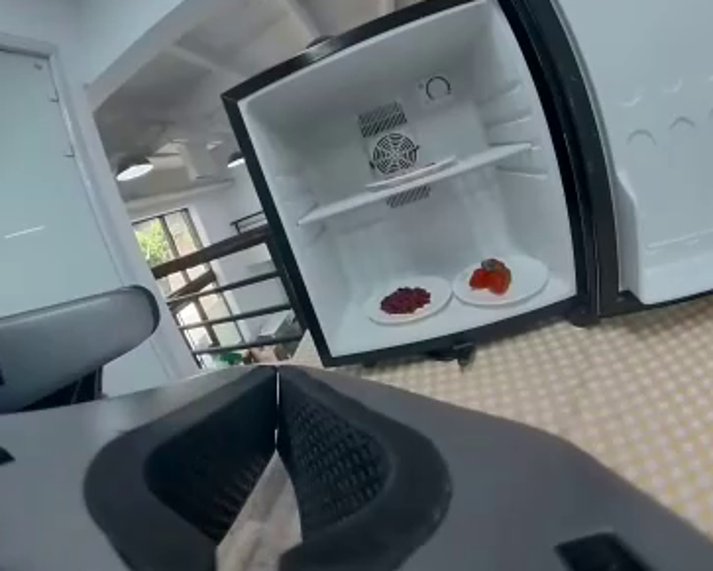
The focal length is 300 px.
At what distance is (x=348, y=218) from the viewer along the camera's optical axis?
0.603m

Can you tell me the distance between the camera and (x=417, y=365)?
0.494 m

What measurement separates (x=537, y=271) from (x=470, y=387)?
8.10 inches

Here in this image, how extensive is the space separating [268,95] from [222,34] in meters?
3.703

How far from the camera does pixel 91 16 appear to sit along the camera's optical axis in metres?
0.792

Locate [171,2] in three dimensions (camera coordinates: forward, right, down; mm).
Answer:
(792, -785, -1293)

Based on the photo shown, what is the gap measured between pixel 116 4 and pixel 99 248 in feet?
4.491

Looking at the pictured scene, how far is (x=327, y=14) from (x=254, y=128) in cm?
431.3

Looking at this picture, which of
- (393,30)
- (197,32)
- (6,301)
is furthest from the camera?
(197,32)

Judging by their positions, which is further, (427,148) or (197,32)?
(197,32)

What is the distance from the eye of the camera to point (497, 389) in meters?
0.393

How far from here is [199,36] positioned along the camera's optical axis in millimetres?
2292

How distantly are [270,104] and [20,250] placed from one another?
4.068 feet

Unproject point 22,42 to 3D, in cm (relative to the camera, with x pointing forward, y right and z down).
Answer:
(53.0, -158.3, -114.4)

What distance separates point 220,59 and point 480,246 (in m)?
4.062

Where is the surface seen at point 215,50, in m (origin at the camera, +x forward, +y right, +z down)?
(2.681, -1.655, -2.952)

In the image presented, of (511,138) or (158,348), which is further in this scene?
(158,348)

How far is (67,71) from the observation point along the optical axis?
821 millimetres

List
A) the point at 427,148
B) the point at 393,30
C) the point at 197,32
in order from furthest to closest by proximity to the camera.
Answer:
the point at 197,32 > the point at 427,148 > the point at 393,30

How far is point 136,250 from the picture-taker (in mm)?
1243

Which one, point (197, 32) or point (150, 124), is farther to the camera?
point (150, 124)

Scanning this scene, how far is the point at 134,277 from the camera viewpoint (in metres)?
1.224

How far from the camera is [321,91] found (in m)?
0.392
